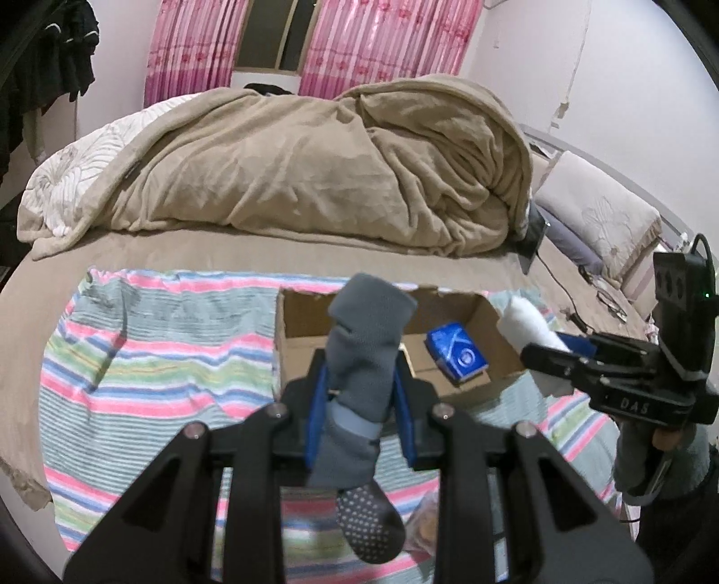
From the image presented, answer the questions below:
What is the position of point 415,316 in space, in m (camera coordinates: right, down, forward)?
(0.069, 0.030, 0.321)

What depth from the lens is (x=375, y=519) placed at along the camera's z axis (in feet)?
0.27

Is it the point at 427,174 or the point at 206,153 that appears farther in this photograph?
the point at 427,174

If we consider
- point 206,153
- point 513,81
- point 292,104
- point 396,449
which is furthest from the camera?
point 513,81

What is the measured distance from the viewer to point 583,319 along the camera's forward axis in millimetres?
584

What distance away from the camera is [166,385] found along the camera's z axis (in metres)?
0.21

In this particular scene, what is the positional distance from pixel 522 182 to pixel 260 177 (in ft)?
1.96

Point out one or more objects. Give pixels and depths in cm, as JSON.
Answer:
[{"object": "striped towel", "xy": [157, 360], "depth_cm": 22.2}, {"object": "blue packet", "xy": [456, 357], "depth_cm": 30.1}, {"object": "rolled white cloth", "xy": [528, 330], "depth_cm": 16.6}, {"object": "open cardboard box", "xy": [490, 312], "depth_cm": 32.3}, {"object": "folded grey sock", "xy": [360, 360], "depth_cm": 10.0}]

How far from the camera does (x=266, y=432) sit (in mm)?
67

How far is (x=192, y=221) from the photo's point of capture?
431 mm

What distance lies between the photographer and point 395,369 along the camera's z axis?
105 mm

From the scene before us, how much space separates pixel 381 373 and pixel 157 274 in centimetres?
32.0

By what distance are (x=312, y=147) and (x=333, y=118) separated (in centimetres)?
22.9

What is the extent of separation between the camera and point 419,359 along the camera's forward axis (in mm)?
317

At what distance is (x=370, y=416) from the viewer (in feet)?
0.33

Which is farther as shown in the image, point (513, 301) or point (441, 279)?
point (441, 279)

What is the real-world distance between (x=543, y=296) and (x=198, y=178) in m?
0.83

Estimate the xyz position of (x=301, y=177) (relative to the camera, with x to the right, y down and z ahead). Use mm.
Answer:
(-95, -193, 436)
